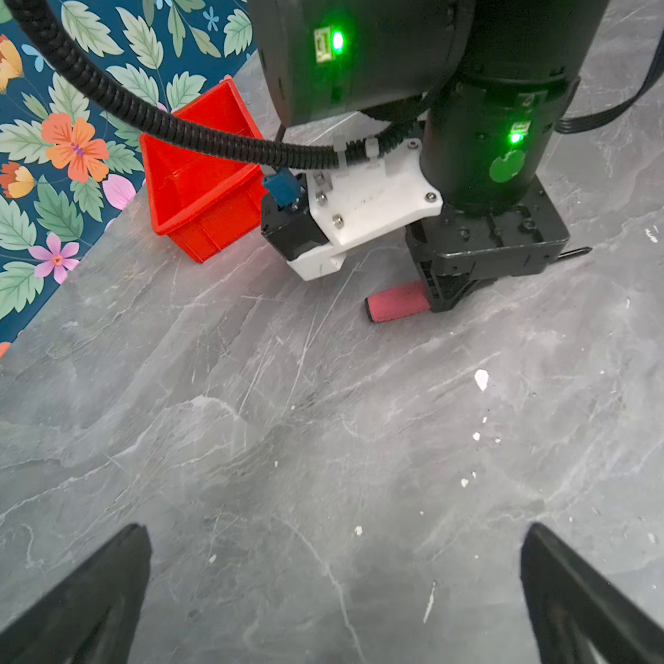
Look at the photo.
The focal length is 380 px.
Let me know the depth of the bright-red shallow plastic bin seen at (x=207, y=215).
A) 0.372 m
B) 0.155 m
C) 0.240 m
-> A
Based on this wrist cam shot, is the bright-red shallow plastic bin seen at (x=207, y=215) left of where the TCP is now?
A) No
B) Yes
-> B
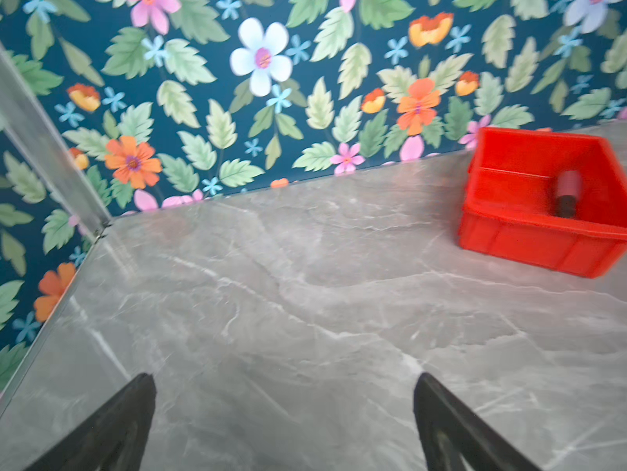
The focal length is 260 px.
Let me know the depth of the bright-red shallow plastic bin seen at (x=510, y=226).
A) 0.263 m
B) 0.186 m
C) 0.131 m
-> A
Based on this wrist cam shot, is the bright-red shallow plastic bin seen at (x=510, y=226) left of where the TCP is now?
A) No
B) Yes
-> A
